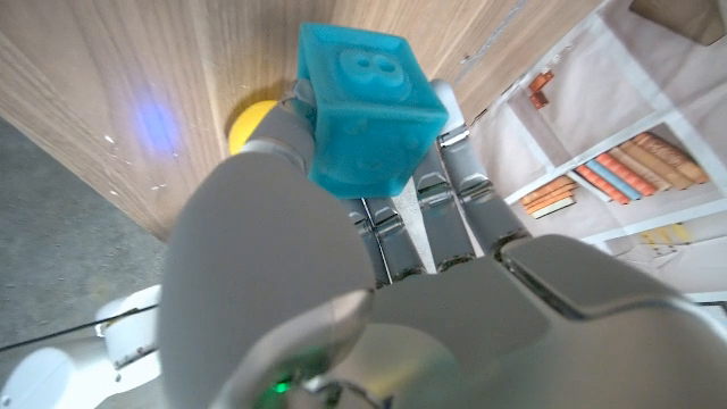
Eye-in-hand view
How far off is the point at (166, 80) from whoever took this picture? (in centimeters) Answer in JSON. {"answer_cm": 17.3}
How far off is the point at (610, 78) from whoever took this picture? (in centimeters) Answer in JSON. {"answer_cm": 45.4}
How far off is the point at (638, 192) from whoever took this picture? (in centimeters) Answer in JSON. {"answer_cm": 47.6}
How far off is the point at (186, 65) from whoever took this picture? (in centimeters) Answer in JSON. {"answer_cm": 17.2}
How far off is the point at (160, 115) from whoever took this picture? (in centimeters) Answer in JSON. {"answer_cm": 19.4}
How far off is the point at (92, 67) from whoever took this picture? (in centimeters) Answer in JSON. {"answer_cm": 14.6}
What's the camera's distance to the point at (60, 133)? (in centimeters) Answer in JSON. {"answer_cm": 16.9}
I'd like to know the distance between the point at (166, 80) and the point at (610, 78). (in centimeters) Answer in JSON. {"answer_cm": 66.2}
